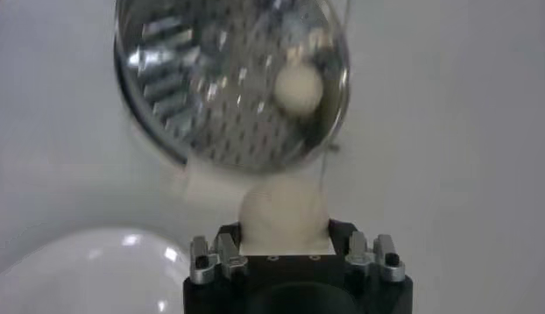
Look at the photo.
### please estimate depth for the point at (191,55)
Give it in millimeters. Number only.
377

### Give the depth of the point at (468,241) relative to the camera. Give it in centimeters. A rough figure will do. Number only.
57

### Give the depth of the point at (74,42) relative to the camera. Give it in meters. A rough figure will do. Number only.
0.45

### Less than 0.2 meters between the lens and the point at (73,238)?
No.

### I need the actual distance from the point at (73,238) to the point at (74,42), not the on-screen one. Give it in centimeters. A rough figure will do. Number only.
30

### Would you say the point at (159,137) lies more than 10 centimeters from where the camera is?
Yes.

